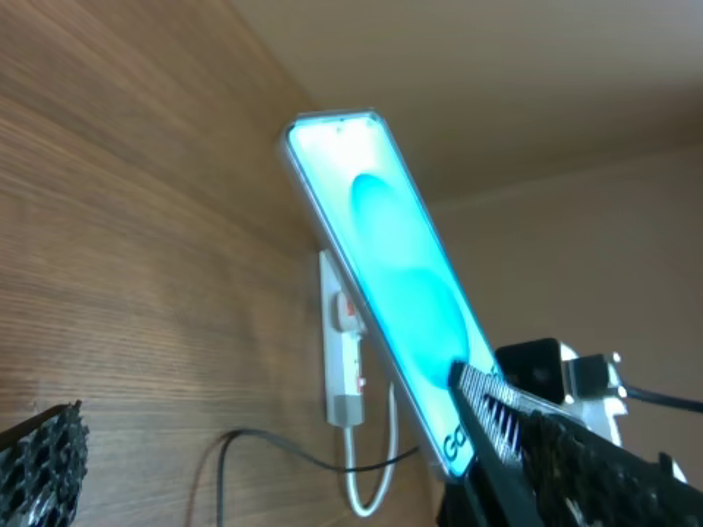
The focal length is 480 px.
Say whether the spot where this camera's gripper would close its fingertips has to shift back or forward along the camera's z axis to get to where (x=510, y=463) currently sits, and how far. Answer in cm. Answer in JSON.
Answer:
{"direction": "forward", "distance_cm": 9.2}

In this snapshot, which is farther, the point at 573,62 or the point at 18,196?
the point at 573,62

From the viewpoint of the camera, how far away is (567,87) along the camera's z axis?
26.42 inches

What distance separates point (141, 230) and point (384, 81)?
0.417 m

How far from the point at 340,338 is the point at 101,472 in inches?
12.26

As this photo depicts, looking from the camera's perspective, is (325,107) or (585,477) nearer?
(585,477)

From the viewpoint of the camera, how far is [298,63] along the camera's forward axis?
56.8 cm

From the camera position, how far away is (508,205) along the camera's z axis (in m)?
0.900

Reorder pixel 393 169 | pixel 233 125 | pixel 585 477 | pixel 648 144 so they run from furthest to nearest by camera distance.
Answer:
pixel 648 144
pixel 233 125
pixel 393 169
pixel 585 477

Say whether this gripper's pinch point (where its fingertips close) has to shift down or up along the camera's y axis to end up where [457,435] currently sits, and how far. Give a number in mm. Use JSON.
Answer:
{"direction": "down", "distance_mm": 34}

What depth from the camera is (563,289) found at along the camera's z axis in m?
0.838

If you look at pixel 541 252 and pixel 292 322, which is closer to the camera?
pixel 292 322

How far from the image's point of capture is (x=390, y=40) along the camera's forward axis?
0.550 metres

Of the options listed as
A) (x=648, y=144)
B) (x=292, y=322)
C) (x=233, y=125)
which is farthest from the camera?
(x=648, y=144)

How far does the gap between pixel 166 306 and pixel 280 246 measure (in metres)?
0.180

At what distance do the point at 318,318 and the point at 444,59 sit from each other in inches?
13.87

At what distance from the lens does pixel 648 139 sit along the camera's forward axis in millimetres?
819

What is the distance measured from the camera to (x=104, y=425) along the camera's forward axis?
254 mm

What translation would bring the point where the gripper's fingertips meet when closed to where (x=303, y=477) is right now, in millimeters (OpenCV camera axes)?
(-37, 169, 350)

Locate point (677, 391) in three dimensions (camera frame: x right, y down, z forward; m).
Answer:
(0.491, 0.194, 0.752)

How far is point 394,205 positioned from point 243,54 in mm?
362

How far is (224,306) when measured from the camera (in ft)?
1.235

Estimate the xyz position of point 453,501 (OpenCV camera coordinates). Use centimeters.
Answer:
(4.2, 9.9, 20.0)

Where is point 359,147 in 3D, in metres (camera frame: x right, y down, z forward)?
(0.003, -0.048, 0.195)

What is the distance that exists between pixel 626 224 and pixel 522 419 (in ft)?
2.466

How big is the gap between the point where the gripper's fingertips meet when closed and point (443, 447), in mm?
102

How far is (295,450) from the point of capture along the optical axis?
439 millimetres
